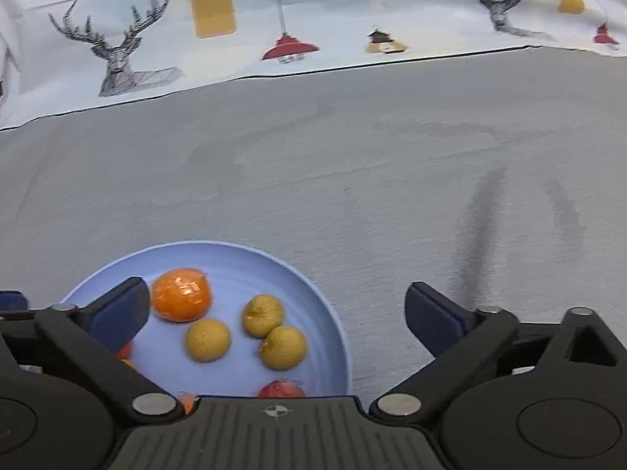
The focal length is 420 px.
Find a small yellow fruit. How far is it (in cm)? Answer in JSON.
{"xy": [209, 339], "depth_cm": 23.2}
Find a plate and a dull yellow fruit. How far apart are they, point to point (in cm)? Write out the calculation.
Plate: at (237, 271), depth ≈ 27.7 cm
Dull yellow fruit: at (264, 311), depth ≈ 24.1 cm
Difference in the image plane ≈ 2.6 cm
Depth difference = 27.7 − 24.1 = 3.6 cm
Total distance = √(difference in the image plane² + depth difference²) = √(2.6² + 3.6²) = 4.4 cm
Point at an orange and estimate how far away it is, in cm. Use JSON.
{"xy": [181, 294], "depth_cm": 24.9}
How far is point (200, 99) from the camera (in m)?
0.49
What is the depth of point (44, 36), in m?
0.54
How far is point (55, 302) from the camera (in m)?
0.28
